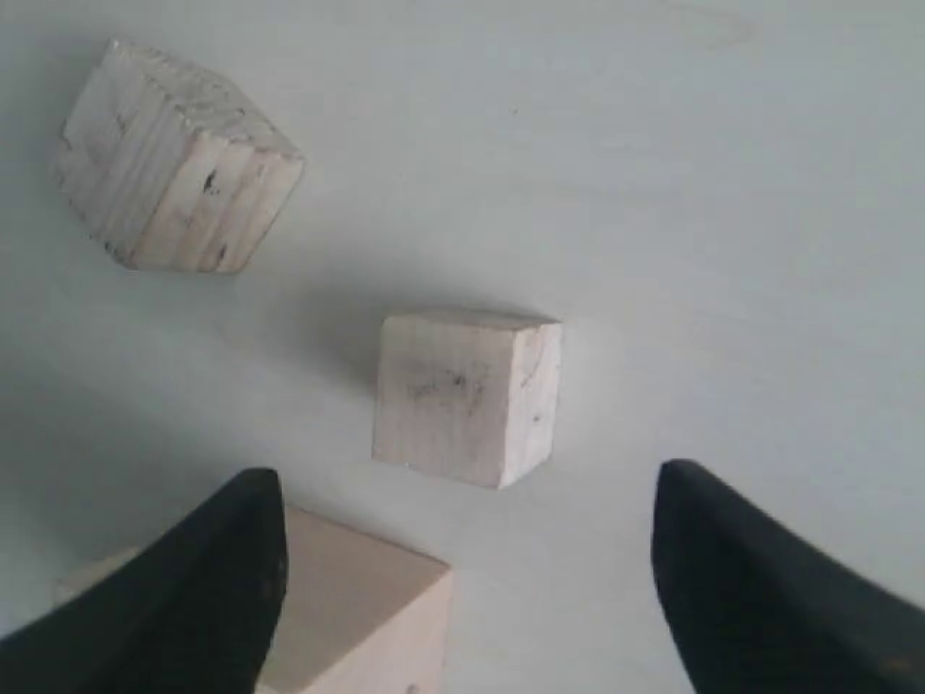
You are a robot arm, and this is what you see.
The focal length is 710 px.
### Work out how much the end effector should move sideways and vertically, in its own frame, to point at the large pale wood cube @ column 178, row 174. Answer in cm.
Shift 8.3cm left and 4.0cm up.

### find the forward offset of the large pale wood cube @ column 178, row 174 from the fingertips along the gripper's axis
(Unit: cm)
I'd say 11.3cm.

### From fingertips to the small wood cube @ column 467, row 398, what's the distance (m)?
About 0.061m.

